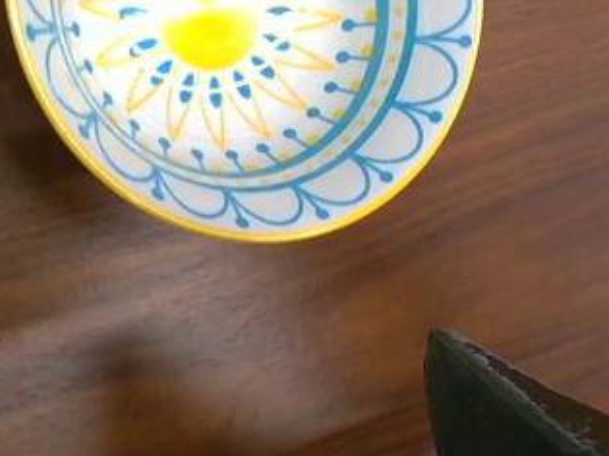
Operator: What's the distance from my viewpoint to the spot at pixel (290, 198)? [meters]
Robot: 0.194
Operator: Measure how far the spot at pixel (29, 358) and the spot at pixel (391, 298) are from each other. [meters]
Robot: 0.125
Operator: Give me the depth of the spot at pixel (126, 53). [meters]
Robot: 0.201
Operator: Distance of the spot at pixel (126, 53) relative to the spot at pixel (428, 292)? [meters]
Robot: 0.141
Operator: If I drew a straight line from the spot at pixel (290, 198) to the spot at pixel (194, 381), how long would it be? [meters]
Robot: 0.079
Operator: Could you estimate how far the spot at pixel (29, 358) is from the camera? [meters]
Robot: 0.212
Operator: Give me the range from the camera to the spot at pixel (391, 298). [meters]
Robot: 0.272
